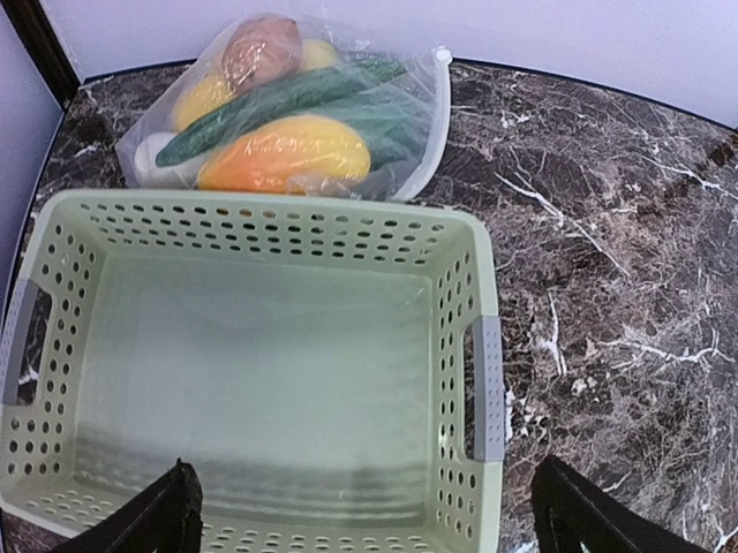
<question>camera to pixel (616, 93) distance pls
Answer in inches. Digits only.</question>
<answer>17.4</answer>
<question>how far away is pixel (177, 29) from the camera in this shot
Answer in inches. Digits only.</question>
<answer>14.0</answer>
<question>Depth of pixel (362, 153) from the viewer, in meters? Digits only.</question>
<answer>0.242</answer>
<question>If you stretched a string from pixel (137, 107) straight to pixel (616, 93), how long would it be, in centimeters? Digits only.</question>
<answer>61.6</answer>
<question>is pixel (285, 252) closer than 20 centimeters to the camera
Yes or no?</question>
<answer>No.</answer>
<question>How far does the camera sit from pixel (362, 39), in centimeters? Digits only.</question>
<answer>40.1</answer>
